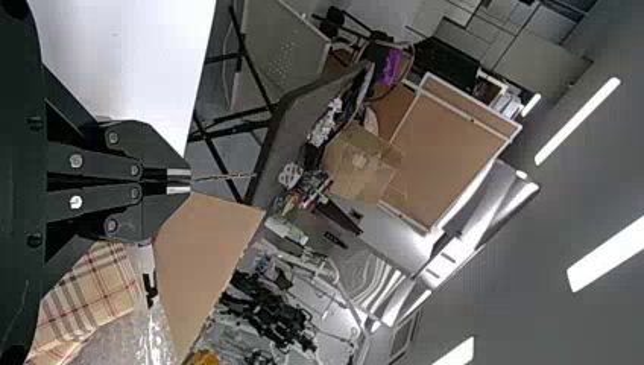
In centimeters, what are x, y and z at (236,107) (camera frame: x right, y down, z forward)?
(-53.6, -46.1, 204.3)

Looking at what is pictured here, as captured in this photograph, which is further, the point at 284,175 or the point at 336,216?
the point at 336,216

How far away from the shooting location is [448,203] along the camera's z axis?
126.63 inches

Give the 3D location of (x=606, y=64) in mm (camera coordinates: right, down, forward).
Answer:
(3645, -1497, 4176)

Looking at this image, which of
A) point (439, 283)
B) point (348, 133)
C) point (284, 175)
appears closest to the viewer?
point (284, 175)

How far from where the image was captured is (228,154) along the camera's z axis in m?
2.52

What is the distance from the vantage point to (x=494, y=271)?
3.74 meters

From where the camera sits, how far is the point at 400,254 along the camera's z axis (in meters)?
5.55

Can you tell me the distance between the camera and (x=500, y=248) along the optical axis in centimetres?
392.6

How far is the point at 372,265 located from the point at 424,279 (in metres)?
0.70

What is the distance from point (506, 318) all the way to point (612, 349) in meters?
1.12

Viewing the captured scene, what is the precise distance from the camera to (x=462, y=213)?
12.333ft

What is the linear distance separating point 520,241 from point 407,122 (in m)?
1.91

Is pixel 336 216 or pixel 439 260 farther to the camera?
pixel 336 216

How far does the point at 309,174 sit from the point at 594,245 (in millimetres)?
2499

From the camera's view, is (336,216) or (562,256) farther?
(336,216)

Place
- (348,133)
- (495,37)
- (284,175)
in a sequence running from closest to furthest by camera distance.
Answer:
(284,175)
(348,133)
(495,37)

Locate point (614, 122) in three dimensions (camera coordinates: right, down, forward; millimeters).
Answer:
(2927, -591, 3264)

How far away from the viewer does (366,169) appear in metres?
1.49

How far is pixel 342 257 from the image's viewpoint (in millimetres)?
4652

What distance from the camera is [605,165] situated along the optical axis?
3006mm

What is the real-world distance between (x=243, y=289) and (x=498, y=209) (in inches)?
109.93

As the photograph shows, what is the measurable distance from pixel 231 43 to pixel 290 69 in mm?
598
